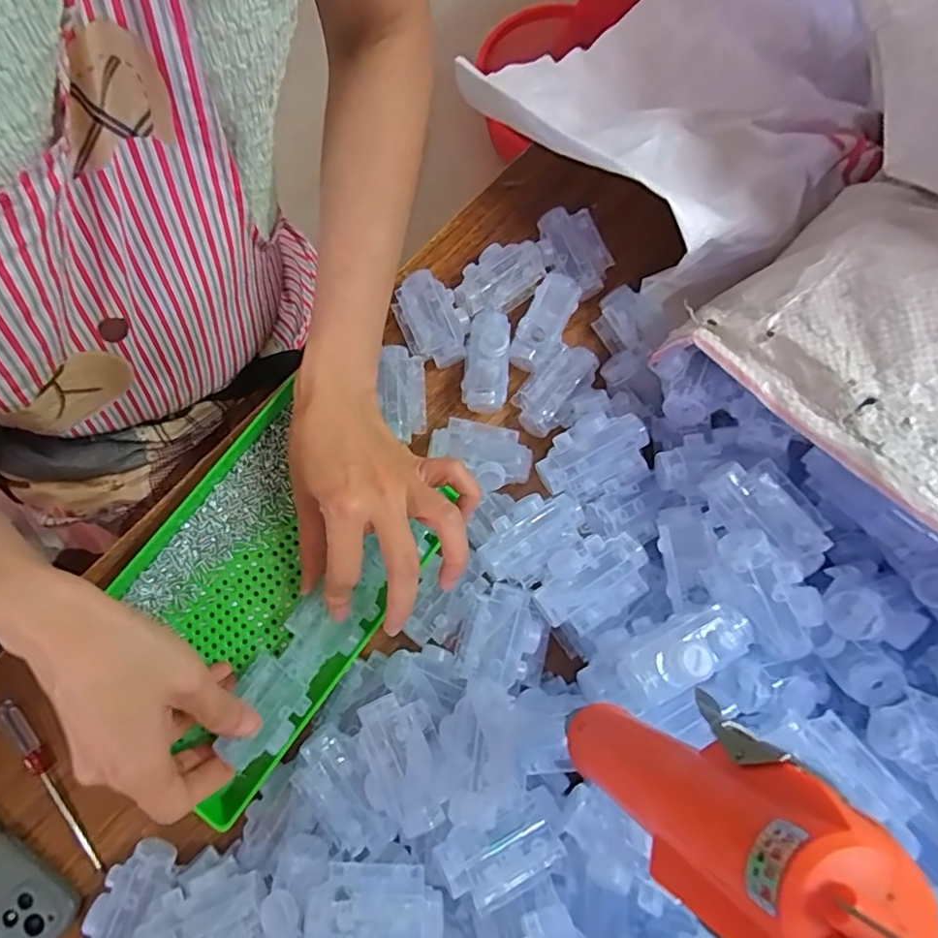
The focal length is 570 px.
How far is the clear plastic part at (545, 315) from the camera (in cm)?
41.4
